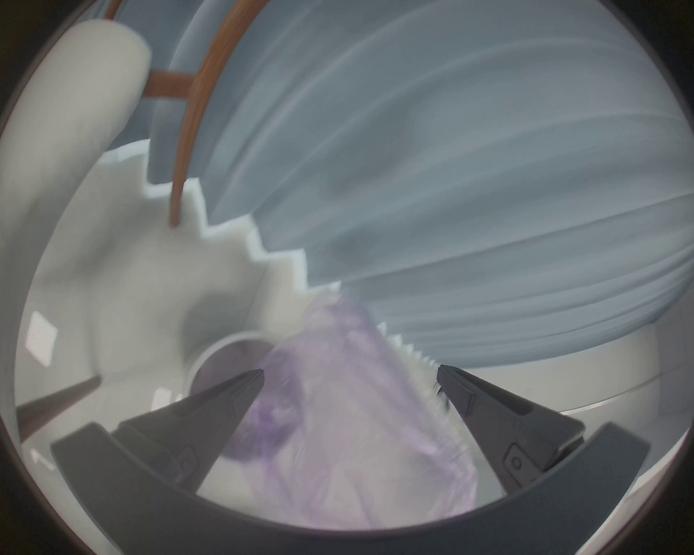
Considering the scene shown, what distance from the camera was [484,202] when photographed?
1.031ft

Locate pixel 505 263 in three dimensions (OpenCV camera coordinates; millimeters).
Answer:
(442, -40, 426)

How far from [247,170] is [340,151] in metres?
0.168

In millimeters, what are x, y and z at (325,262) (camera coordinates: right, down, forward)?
(-68, -50, 577)

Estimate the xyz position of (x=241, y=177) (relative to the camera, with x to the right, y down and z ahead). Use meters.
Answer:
(-0.191, -0.184, 0.288)

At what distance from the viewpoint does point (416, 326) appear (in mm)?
877

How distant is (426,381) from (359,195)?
5.383 ft

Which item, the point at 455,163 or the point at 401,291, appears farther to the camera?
the point at 401,291

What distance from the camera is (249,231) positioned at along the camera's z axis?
0.539 m

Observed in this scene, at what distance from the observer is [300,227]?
1.332ft

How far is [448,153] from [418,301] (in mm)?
580

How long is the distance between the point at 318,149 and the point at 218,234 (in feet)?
1.200

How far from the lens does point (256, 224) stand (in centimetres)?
48.6

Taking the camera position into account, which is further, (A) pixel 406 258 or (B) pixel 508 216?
(A) pixel 406 258

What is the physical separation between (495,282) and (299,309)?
2.075 ft

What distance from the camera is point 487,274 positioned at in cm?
46.2

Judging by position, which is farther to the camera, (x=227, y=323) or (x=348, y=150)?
(x=227, y=323)

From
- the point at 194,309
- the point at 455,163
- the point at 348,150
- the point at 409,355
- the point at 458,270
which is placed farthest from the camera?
the point at 409,355

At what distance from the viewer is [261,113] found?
0.196 metres

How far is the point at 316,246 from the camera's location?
591mm

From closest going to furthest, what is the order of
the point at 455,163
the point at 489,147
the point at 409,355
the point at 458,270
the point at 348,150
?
the point at 489,147 < the point at 455,163 < the point at 348,150 < the point at 458,270 < the point at 409,355

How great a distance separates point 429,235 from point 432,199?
80 millimetres

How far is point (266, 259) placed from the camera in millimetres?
577
